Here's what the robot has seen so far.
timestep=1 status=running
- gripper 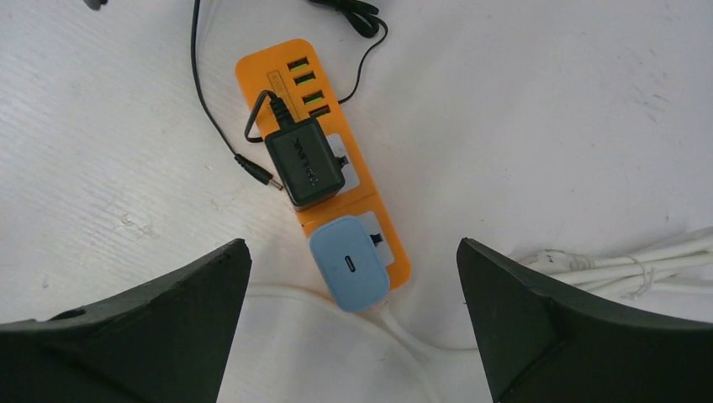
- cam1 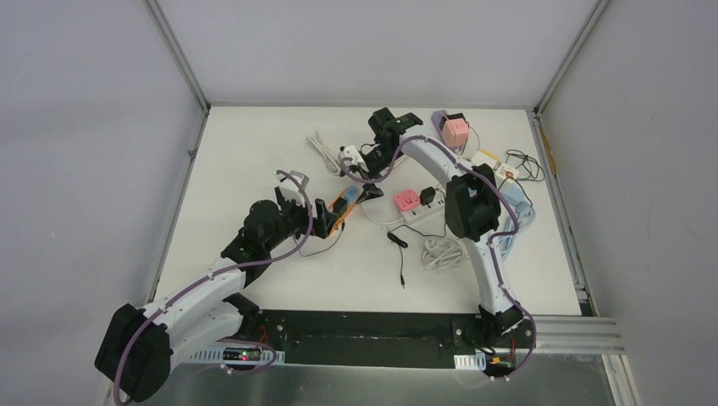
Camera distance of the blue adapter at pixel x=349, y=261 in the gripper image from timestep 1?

Around 0.164 meters.

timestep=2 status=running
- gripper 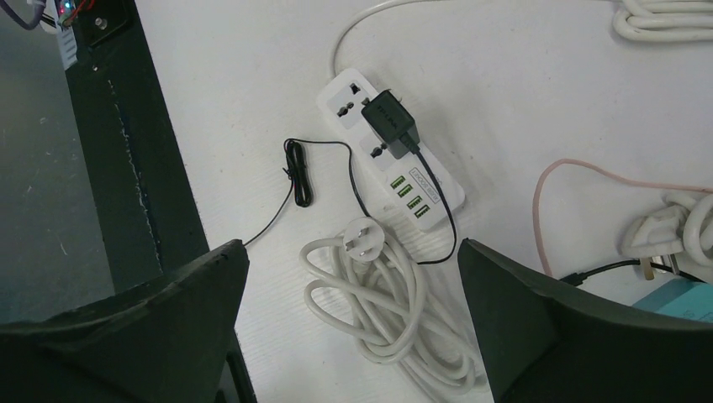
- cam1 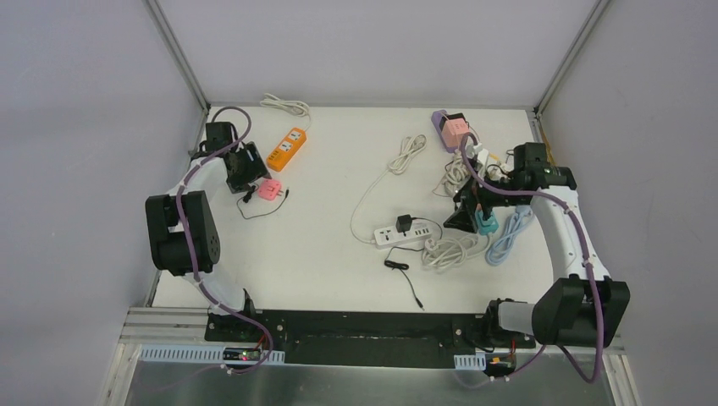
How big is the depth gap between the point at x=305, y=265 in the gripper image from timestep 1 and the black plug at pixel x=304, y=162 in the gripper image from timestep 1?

Around 0.073 meters deeper.

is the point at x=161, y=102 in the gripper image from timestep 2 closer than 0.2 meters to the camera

No

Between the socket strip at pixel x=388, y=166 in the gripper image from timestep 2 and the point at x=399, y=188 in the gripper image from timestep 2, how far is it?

Straight line: 0.021 meters.

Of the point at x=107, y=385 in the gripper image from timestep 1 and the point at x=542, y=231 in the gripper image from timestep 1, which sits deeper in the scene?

The point at x=542, y=231 in the gripper image from timestep 1, I'd say.

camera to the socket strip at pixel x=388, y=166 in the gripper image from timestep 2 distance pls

The camera is 0.304 meters from the socket strip at pixel x=388, y=166 in the gripper image from timestep 2.

